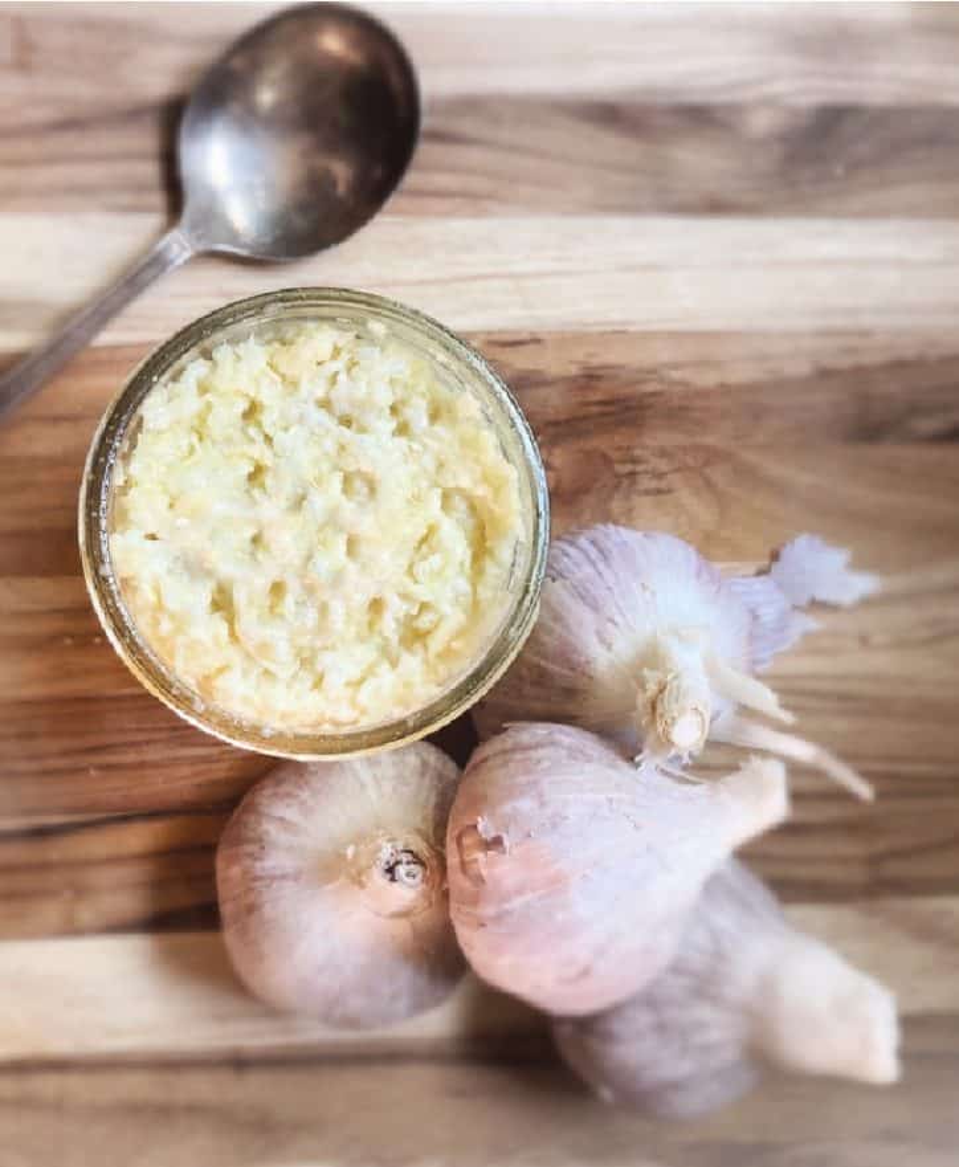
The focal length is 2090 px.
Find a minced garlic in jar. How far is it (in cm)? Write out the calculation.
Position in the image: (313, 526)
Edges: (142, 411), (488, 641)
Size in the image = sqrt((488 - 142)^2 + (641 - 411)^2) = 415 px
Physical size ≈ 6.5 cm
Distance from the camera = focal length * physical size / size in the image = 2090 * 6.5 / 415 = 32.7 cm
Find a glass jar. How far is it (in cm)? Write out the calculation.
Position in the image: (449, 371)
Edges: (135, 673), (489, 367)
Size in the image = sqrt((489 - 135)^2 + (673 - 367)^2) = 468 px
Physical size ≈ 7.5 cm
Distance from the camera = focal length * physical size / size in the image = 2090 * 7.5 / 468 = 33.5 cm
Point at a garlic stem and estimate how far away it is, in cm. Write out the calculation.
Position in the image: (791, 751)
Edges: (717, 721), (874, 792)
Size in the image = sqrt((874 - 717)^2 + (792 - 721)^2) = 172 px
Physical size ≈ 3.0 cm
Distance from the camera = focal length * physical size / size in the image = 2090 * 3.0 / 172 = 36.5 cm
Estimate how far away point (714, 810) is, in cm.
34.3
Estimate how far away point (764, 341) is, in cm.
37.9
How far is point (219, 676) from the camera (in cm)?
32.7
